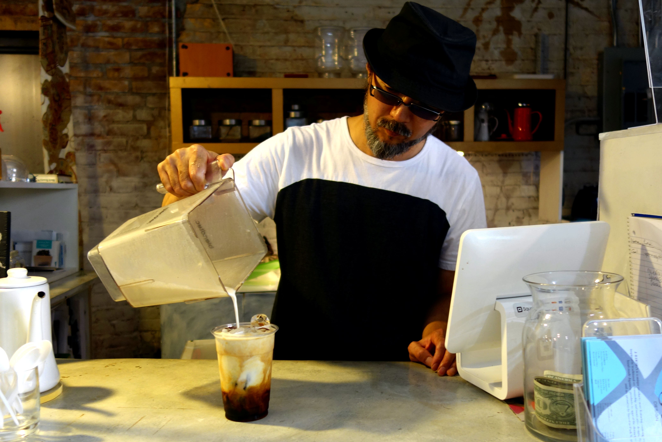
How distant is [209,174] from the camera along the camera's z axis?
122 cm

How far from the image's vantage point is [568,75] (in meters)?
3.49

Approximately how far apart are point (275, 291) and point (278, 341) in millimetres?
955

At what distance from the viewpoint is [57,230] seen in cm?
285

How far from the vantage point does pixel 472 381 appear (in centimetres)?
114

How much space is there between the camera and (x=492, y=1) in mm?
3452

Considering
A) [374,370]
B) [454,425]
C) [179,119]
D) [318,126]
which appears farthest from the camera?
[179,119]

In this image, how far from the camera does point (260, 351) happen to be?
968 mm

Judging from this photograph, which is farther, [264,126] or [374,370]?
[264,126]

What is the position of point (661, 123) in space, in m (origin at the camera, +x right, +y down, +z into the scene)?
(0.68, -0.20, 1.19)

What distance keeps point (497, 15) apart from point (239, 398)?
3102 millimetres

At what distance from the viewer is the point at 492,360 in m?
1.17

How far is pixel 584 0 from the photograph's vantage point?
3.47m

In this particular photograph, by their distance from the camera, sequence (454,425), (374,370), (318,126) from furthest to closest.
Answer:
(318,126) > (374,370) > (454,425)

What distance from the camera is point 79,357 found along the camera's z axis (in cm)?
288

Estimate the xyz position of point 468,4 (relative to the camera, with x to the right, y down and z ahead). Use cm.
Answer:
(80, -126, 345)

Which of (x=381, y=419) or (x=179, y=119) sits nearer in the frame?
(x=381, y=419)

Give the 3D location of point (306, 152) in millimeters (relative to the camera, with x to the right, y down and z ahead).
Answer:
(-70, -201, 1759)

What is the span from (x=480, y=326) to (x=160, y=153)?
2745mm

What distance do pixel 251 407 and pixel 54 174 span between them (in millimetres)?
2191

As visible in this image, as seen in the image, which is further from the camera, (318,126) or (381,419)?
(318,126)

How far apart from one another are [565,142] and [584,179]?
0.25 m

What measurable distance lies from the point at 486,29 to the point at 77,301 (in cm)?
265
